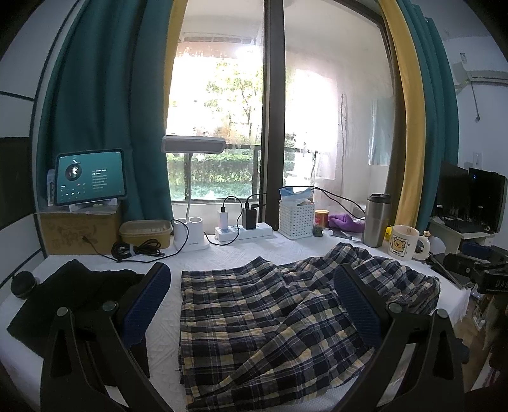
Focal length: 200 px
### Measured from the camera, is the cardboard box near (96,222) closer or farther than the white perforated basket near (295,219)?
closer

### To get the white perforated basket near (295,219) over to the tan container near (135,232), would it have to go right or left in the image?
left

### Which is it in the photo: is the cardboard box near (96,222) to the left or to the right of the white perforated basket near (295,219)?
left

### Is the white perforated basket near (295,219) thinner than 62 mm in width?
no

